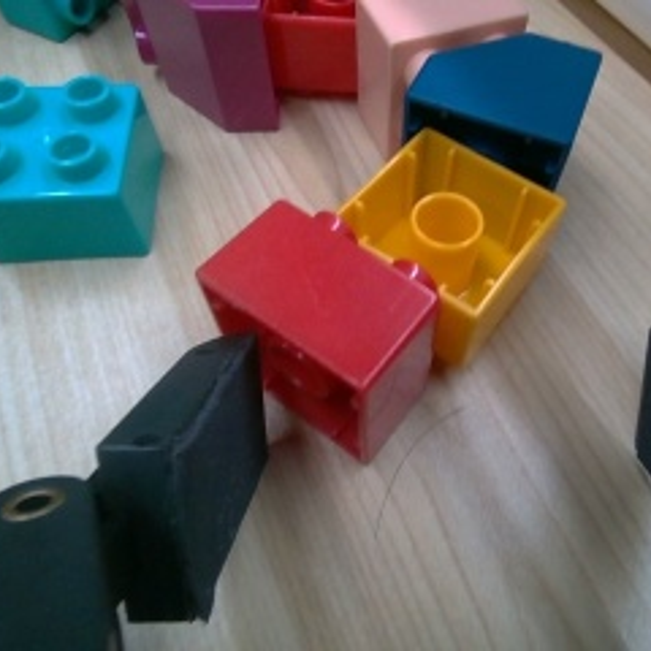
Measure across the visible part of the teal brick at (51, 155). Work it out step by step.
True size ≈ 3.6 cm
Opposite edges: (51, 88), (51, 259)
Size in the image = 259 - 88 = 171 px
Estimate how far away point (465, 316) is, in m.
0.088
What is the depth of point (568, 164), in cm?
14.6
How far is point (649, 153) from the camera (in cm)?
14.9
